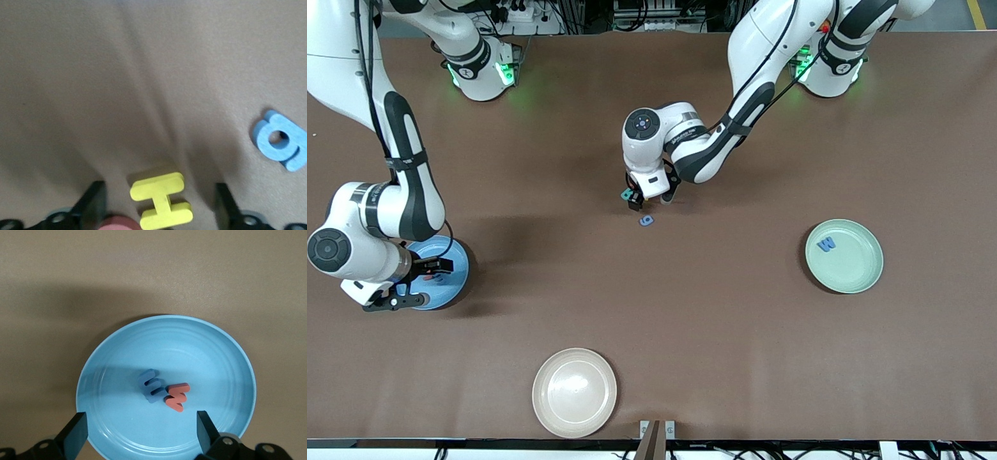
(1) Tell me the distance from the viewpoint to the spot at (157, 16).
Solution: ~12.9 centimetres
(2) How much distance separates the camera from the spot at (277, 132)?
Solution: ~13.5 centimetres
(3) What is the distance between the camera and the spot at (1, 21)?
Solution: ~13.8 centimetres
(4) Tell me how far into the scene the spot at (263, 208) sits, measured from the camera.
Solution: ~14.7 centimetres
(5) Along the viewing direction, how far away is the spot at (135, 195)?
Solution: ~14.6 centimetres
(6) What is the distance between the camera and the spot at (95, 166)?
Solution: ~15.2 centimetres
